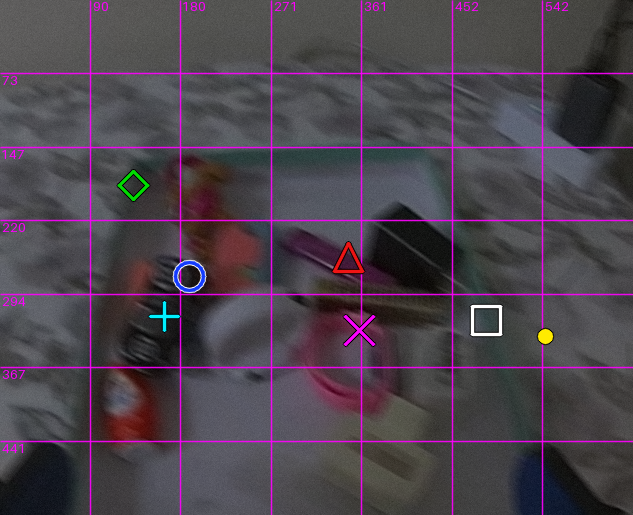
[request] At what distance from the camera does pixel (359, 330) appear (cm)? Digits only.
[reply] 31.7
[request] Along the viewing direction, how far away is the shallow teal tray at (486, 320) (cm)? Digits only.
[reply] 30.8
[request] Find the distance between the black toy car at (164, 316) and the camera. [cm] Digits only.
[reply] 27.6
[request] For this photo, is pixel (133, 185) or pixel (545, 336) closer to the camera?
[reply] pixel (545, 336)
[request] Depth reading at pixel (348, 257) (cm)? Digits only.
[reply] 35.4
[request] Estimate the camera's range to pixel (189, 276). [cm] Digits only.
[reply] 29.5
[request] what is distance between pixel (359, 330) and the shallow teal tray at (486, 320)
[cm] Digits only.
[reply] 7.7
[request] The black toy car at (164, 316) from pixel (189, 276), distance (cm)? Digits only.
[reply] 3.0
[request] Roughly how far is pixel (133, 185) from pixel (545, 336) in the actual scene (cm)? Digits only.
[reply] 31.7
